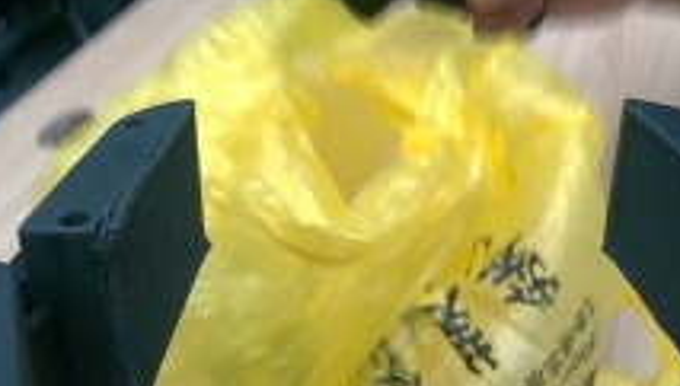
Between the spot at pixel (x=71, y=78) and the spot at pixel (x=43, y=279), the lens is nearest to the spot at pixel (x=43, y=279).
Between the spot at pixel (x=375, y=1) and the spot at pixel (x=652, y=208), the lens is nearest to the spot at pixel (x=652, y=208).
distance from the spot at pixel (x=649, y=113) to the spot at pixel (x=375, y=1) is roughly 0.15m
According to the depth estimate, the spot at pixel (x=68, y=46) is 2.20m from the camera.
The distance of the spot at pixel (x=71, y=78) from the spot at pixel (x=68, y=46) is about 1.73m.
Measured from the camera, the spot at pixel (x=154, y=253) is 0.09m away.
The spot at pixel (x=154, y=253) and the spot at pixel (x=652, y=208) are 0.07m apart.
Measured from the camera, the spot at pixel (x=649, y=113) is 0.10m away.
